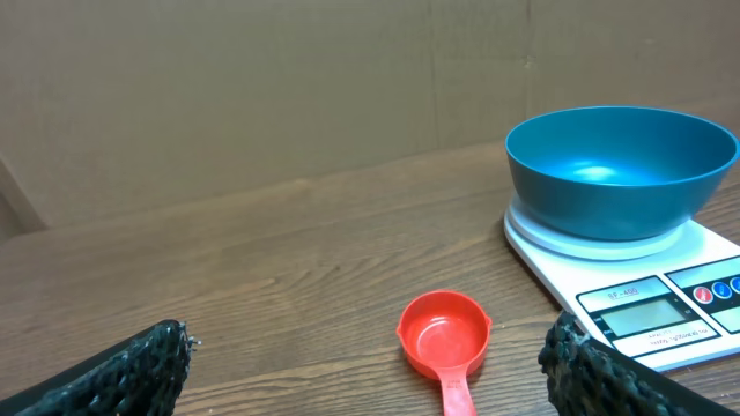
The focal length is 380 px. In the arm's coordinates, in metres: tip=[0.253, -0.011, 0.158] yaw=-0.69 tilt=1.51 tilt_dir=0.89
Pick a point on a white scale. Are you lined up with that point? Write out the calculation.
White scale: at (648, 303)
Where the gripper would land if lowered vertically: below the picture
Error right in the picture ≈ 0.181 m
Error up in the picture ≈ 0.135 m
Picture right, in the arm's axes = (cos(yaw), sin(yaw)) = (cos(-0.69), sin(-0.69)) = (0.771, -0.637)
Picture up, in the arm's axes = (-sin(yaw), cos(yaw)) = (0.637, 0.771)
Move = error right × picture right + error up × picture up = 0.181 × (0.771, -0.637) + 0.135 × (0.637, 0.771) = (0.226, -0.011) m
Goal = tip + move = (0.253, -0.011) + (0.226, -0.011) = (0.479, -0.022) m
Length of the move = √(0.226² + (-0.011)²) = 0.226 m
Lined up (within 0.02 m)? 0.226 ≥ 0.02, so no
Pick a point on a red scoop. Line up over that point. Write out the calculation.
Red scoop: at (445, 336)
Where the gripper would land if lowered vertically: below the picture
Error right in the picture ≈ 0.034 m
Error up in the picture ≈ 0.135 m
Picture right, in the arm's axes = (cos(yaw), sin(yaw)) = (cos(-0.69), sin(-0.69)) = (0.771, -0.637)
Picture up, in the arm's axes = (-sin(yaw), cos(yaw)) = (0.637, 0.771)
Move = error right × picture right + error up × picture up = 0.034 × (0.771, -0.637) + 0.135 × (0.637, 0.771) = (0.112, 0.082) m
Goal = tip + move = (0.253, -0.011) + (0.112, 0.082) = (0.365, 0.071) m
Length of the move = √(0.112² + 0.082²) = 0.139 m
Lined up to begin with (within 0.02 m)? 0.139 ≥ 0.02, so no
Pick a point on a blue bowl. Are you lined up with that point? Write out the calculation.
Blue bowl: at (620, 170)
Where the gripper would land if lowered vertically: below the picture
Error right in the picture ≈ 0.239 m
Error up in the picture ≈ 0.285 m
Picture right, in the arm's axes = (cos(yaw), sin(yaw)) = (cos(-0.69), sin(-0.69)) = (0.771, -0.637)
Picture up, in the arm's axes = (-sin(yaw), cos(yaw)) = (0.637, 0.771)
Move = error right × picture right + error up × picture up = 0.239 × (0.771, -0.637) + 0.285 × (0.637, 0.771) = (0.366, 0.067) m
Goal = tip + move = (0.253, -0.011) + (0.366, 0.067) = (0.619, 0.056) m
Length of the move = √(0.366² + 0.067²) = 0.372 m
Lined up (within 0.02 m)? 0.372 ≥ 0.02, so no
